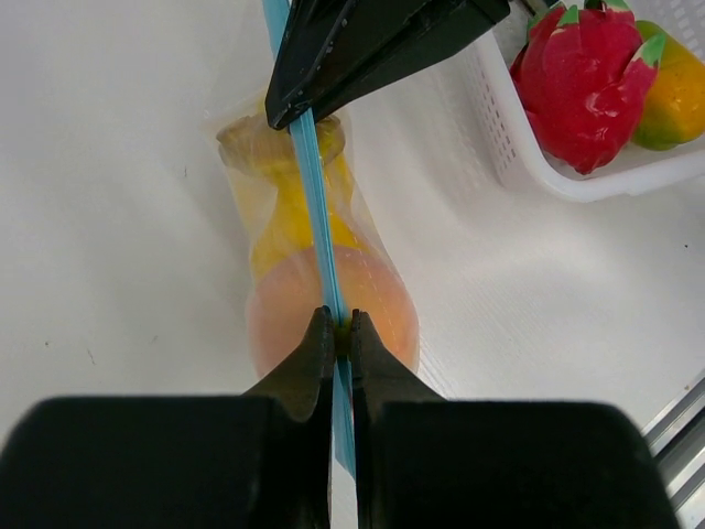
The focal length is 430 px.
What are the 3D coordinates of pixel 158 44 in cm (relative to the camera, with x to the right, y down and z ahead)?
(-16.3, -18.6, 35.2)

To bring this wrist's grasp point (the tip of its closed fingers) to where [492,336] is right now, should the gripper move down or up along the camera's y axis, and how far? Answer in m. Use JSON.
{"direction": "down", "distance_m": 0.036}

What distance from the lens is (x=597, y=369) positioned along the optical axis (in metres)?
0.356

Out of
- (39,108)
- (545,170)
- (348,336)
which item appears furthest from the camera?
(39,108)

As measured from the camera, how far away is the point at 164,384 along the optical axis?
31.4 cm

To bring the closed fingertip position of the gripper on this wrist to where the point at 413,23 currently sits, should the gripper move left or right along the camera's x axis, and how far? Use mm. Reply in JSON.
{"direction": "right", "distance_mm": 19}

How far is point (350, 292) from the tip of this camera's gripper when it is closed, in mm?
19

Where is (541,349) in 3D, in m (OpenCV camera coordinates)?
(0.154, 0.067, 0.353)

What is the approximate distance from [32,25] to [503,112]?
373 mm

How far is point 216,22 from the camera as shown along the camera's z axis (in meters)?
0.361

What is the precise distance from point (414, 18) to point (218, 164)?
253 mm

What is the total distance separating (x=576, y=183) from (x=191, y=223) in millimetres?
275

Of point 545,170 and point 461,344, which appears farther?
point 461,344

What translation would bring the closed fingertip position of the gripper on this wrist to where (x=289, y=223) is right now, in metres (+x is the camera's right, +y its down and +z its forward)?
(-0.025, -0.038, 0.030)

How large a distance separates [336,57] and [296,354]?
3.58 inches

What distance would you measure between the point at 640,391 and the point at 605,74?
255mm

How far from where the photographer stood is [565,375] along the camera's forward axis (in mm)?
352

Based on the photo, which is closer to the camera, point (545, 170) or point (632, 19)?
point (545, 170)

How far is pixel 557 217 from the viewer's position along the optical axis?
37.2 centimetres

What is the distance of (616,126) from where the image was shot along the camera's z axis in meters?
0.303

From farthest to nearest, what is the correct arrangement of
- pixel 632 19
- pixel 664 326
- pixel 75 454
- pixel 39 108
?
pixel 664 326
pixel 39 108
pixel 632 19
pixel 75 454

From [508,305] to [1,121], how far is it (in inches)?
16.76

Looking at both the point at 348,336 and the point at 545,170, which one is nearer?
the point at 348,336

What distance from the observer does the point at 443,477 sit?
0.098ft

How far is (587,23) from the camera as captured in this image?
29.5cm

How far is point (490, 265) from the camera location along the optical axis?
358 millimetres

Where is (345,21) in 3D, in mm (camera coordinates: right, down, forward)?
(-3, -70, 121)
